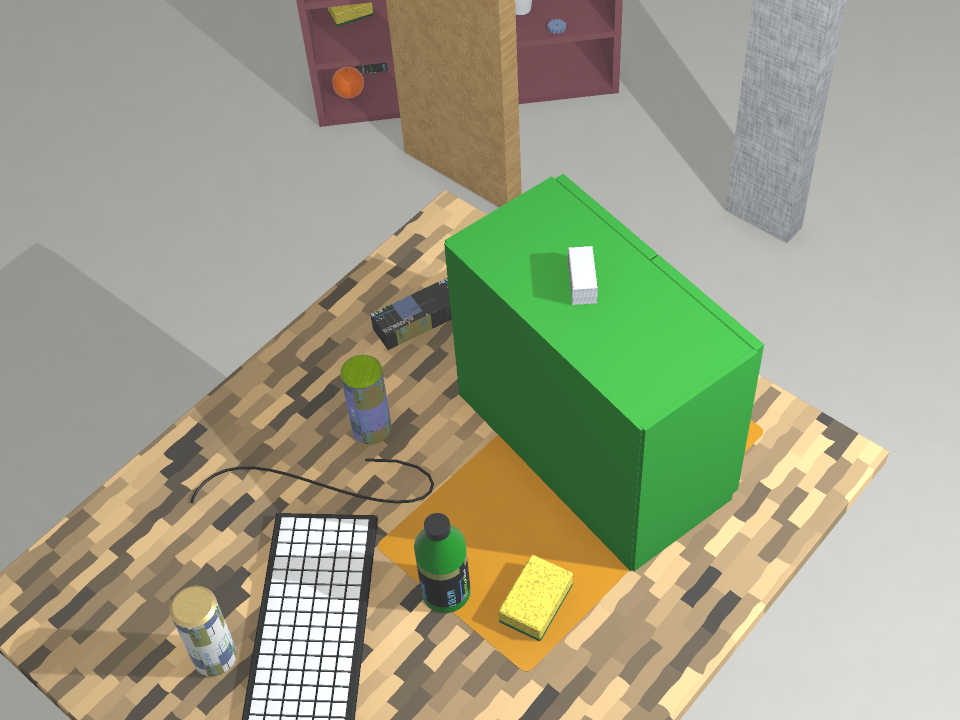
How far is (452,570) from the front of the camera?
5.395 feet

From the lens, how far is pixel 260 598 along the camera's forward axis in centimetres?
174.6

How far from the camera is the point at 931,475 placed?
108.68 inches

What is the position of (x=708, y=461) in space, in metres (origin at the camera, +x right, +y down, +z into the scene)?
(0.270, 0.120, 1.669)

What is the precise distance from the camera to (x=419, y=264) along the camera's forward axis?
2.069 meters

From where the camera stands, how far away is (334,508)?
182.0cm

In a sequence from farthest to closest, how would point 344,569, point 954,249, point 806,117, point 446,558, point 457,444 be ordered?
point 954,249
point 806,117
point 457,444
point 344,569
point 446,558

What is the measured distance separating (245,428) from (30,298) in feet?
4.728

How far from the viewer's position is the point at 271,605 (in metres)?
1.720

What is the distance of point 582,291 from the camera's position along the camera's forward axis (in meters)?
1.594

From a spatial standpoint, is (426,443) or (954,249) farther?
(954,249)

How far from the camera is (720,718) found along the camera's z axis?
8.129 feet

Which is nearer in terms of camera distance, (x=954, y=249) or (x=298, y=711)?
(x=298, y=711)

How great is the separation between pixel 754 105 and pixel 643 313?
146.2cm

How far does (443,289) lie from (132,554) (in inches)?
21.93

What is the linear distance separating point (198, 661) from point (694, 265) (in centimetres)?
176.3

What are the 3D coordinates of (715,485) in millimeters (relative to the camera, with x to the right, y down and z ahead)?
(288, 154, 1733)
